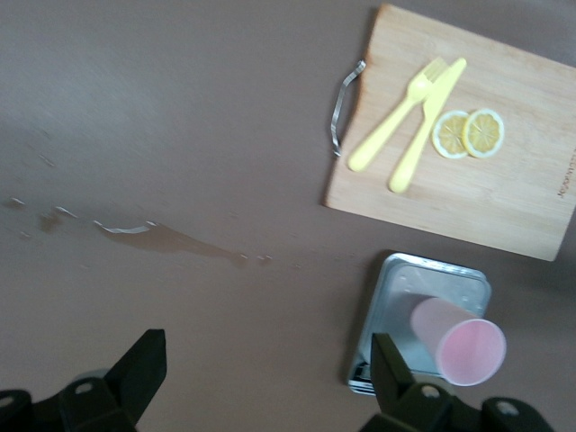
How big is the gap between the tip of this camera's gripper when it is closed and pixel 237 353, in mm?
330

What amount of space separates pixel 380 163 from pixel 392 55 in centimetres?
12.5

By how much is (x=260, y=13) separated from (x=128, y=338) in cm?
42.7

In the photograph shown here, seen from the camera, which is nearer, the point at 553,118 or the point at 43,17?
the point at 43,17

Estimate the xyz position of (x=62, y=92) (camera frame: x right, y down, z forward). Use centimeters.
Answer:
(-25.3, -14.1, 38.3)

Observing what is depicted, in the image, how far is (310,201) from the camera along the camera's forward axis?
437mm

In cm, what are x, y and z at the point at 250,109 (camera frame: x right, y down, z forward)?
(-4.7, -12.9, 40.8)

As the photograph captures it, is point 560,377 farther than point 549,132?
Yes

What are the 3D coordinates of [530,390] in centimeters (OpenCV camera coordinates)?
(36.9, 26.2, 53.2)

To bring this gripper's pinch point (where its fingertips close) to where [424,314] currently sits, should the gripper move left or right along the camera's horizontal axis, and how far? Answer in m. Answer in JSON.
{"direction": "right", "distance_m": 0.171}

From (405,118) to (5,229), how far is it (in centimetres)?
48.9

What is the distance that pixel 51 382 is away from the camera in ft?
1.465

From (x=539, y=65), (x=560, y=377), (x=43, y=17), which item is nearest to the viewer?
(x=43, y=17)

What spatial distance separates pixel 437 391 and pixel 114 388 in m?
0.101

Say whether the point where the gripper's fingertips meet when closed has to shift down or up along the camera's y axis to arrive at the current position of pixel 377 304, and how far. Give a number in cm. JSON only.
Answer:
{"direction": "down", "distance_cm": 4.5}

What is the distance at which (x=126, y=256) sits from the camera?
0.426 meters

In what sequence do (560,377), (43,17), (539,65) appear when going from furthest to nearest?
(560,377) → (539,65) → (43,17)

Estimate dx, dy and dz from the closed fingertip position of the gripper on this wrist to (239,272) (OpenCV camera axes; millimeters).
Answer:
(-55, 5, 281)

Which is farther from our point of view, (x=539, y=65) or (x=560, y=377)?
(x=560, y=377)

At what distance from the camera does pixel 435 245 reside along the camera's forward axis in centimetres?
46.7

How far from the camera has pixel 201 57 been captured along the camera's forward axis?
0.391m

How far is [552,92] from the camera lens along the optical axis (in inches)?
16.91

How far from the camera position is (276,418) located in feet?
1.615

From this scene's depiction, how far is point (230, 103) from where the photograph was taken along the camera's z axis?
404mm

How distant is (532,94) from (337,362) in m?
0.427

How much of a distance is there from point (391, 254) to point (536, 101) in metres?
0.261

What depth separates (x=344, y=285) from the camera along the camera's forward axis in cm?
46.4
